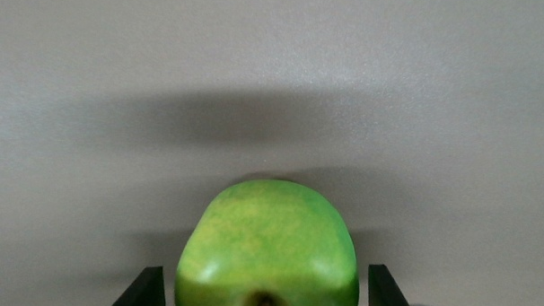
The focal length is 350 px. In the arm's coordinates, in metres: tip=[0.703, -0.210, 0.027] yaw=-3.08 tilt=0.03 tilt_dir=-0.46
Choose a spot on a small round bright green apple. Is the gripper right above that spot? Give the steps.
Small round bright green apple: pixel (267, 284)
Spot straight below the gripper: (266, 272)
Gap right in the picture ~ 0.005 m
Gap up in the picture ~ 0.013 m (measured in the arm's xy plane; from this camera angle, the point appears below the landing spot)
Picture right, in the arm's axes = (cos(yaw), sin(yaw)) = (cos(-3.08), sin(-3.08)) = (-0.998, -0.062)
Picture up, in the arm's axes = (-sin(yaw), cos(yaw)) = (0.062, -0.998)
Move = gap right * picture right + gap up * picture up = 0.005 * (-0.998, -0.062) + 0.013 * (0.062, -0.998) = (-0.004, -0.013) m
New position = tip + move = (0.703, -0.210) + (-0.004, -0.013) = (0.699, -0.223) m
Distance to move = sqrt((-0.004)**2 + (-0.013)**2) = 0.014 m
Lined up (within 0.02 m)? 0.014 < 0.02, so yes
